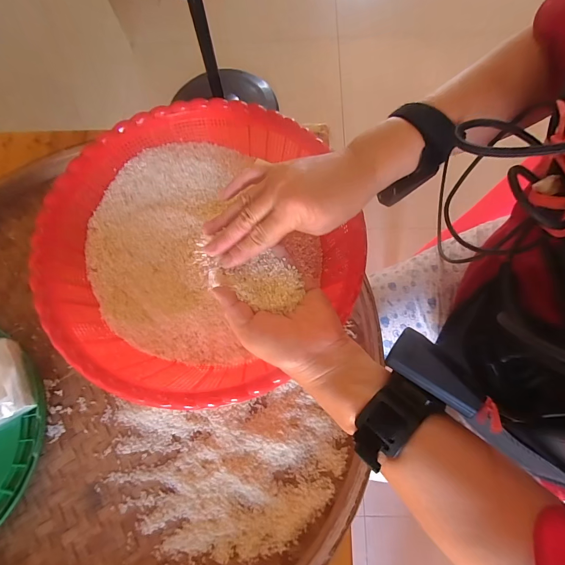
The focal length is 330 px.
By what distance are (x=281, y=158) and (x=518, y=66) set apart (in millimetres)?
249

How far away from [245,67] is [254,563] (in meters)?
1.594

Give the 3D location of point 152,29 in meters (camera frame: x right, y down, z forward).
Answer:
(-0.531, -1.030, 1.338)

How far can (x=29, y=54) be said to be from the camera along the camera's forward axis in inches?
47.52

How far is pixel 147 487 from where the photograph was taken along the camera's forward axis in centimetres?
39.8

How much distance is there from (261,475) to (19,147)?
63.5 centimetres

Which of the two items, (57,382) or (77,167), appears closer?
(77,167)

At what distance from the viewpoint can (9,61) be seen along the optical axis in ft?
3.943

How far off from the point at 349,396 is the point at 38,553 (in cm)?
42.9

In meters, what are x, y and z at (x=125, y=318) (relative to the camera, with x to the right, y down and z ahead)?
(-0.192, 0.044, 0.401)

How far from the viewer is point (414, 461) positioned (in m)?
0.228

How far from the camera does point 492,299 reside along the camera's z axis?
33.9cm

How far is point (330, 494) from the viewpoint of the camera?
0.385 metres

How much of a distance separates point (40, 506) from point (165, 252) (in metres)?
0.342

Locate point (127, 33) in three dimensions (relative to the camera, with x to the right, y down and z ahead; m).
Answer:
(-0.624, -1.003, 1.323)

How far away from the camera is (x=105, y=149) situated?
0.403 metres

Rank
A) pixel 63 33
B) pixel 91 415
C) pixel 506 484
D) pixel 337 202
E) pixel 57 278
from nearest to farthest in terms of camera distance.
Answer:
1. pixel 506 484
2. pixel 337 202
3. pixel 57 278
4. pixel 91 415
5. pixel 63 33

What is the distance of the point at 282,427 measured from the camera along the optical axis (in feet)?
1.308

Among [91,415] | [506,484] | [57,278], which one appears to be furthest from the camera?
[91,415]

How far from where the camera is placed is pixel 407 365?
0.811ft

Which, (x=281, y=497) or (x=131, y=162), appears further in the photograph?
(x=131, y=162)

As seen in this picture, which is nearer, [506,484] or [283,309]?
[506,484]

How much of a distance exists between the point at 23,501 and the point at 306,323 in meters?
0.423
